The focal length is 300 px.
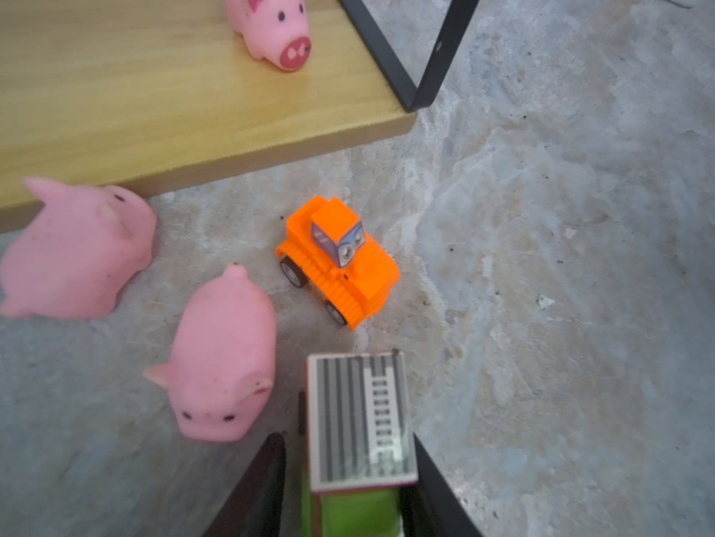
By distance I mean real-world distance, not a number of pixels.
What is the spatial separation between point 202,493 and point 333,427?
56mm

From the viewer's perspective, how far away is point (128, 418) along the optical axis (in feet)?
0.307

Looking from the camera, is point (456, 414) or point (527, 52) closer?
point (456, 414)

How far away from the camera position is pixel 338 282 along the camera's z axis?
0.353ft

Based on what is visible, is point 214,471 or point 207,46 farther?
point 207,46

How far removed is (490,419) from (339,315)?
0.070 metres

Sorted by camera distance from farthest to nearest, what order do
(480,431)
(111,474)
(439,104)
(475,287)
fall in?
(439,104) → (475,287) → (480,431) → (111,474)

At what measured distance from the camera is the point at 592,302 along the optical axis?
5.81 inches

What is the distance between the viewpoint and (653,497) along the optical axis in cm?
12.0

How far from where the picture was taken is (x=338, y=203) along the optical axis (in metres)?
0.099

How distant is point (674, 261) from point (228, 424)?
0.225m

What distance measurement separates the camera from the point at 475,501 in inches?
4.19

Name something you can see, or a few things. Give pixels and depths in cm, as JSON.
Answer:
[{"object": "red-green truck", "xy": [358, 419], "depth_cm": 7.4}, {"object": "floor", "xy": [570, 278], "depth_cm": 15.0}, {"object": "shelf", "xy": [105, 117], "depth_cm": 11.9}, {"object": "orange bulldozer", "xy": [338, 260], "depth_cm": 10.0}]

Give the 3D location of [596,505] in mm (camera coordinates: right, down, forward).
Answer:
(88, 82, 115)

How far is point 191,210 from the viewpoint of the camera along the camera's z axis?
0.124m

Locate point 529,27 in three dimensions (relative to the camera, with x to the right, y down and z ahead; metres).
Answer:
(0.121, -0.160, 0.224)

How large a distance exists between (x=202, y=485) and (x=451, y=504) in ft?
0.249

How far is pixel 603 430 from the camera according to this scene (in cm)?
12.6
